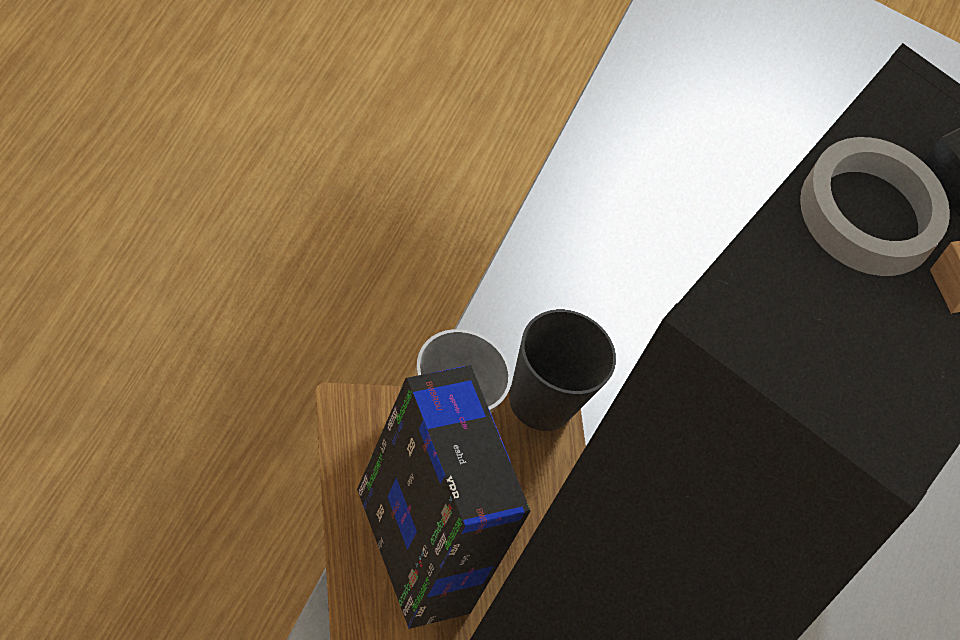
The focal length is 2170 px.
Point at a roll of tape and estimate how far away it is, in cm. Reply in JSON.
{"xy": [855, 240], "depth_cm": 148.1}
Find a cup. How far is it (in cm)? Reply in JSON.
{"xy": [563, 364], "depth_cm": 207.6}
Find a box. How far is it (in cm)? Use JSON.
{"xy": [441, 496], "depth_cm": 178.5}
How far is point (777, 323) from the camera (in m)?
1.456
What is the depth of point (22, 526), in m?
2.650
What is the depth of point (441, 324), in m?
2.965
